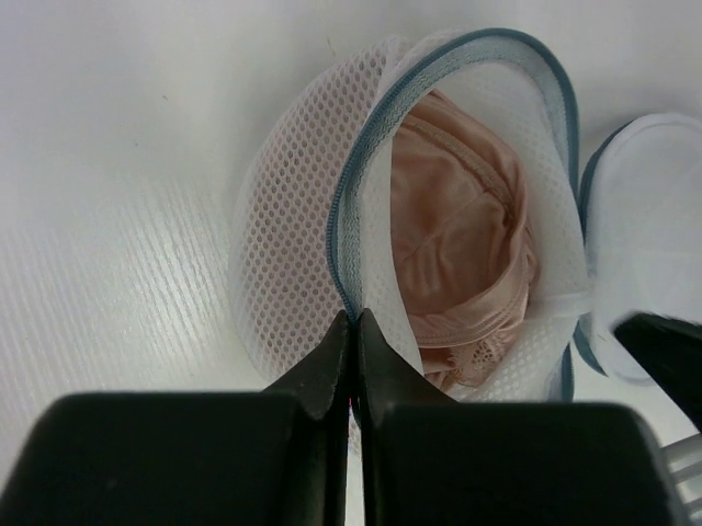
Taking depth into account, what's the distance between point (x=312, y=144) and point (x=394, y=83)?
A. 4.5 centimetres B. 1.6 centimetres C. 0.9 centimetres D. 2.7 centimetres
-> A
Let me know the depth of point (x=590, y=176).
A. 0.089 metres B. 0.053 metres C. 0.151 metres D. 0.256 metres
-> D
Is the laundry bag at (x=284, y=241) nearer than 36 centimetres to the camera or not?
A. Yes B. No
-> A
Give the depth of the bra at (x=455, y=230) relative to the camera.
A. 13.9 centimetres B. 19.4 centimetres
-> B
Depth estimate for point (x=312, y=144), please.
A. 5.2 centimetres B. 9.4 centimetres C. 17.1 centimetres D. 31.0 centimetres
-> C
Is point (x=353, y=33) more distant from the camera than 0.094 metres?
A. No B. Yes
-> B
